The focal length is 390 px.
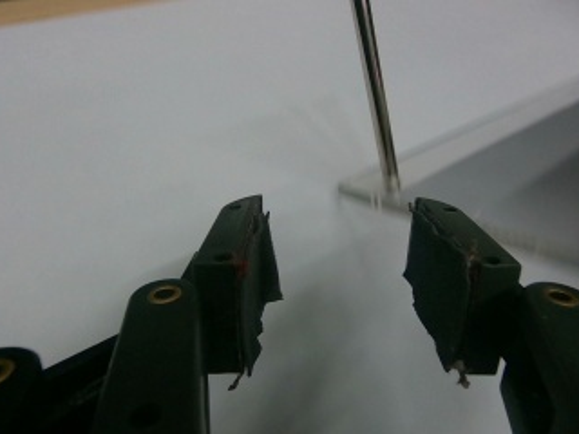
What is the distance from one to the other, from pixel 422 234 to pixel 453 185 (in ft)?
0.28

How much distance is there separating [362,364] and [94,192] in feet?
0.37

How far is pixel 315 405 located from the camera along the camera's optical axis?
0.349 ft

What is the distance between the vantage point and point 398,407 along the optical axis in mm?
107

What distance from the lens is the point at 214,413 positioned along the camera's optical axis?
0.10 meters

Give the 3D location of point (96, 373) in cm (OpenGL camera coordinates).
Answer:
(-3.2, -2.6, -6.7)

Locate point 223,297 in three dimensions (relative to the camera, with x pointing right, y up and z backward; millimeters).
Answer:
(-12, -15, -75)

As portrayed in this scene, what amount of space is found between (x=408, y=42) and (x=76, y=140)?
188mm

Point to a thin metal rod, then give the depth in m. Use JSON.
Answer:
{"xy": [375, 100], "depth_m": 0.134}

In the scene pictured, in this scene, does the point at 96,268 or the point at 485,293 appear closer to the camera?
the point at 485,293

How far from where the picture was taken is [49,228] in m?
0.14

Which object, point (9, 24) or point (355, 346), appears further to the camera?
point (9, 24)

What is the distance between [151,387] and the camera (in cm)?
5.2

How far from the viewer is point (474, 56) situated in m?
0.23

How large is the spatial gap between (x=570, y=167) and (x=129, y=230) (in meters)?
0.19

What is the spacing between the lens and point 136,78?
190 millimetres

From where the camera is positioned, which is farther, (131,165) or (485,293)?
(131,165)

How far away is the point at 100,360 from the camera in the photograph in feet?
0.22
